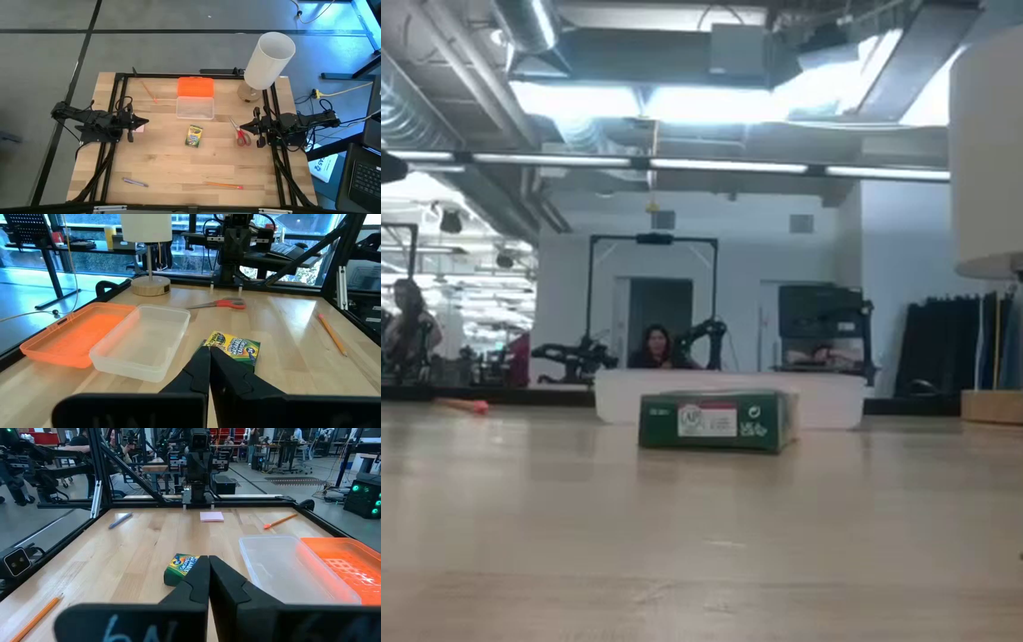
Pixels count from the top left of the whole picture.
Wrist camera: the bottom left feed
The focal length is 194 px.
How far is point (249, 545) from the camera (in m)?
0.481
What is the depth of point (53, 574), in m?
0.390
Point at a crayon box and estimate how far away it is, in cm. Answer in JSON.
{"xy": [180, 567], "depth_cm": 35.6}
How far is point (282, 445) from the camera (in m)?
4.676
